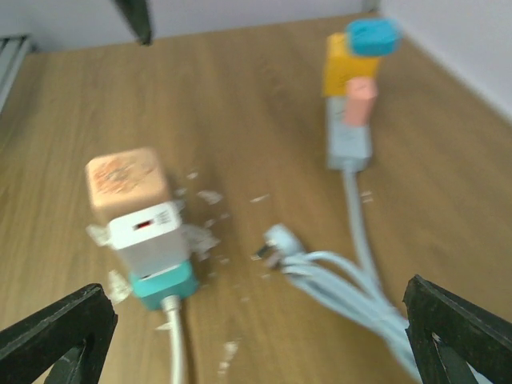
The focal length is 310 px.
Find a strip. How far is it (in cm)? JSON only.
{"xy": [350, 138], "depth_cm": 37.2}
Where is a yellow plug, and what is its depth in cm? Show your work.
Pixel: (350, 71)
Opposite edges: (325, 64), (378, 64)
Apparent size = 378 − 325 = 53 px
True size ≈ 6.5 cm
Depth = focal length × true size ÷ apparent size = 310 × 6.5 ÷ 53 = 38.0 cm
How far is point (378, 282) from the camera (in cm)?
28.7
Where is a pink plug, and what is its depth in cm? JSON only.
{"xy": [360, 100], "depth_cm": 35.6}
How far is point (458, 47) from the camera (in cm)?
51.1
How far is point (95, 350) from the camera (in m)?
0.086
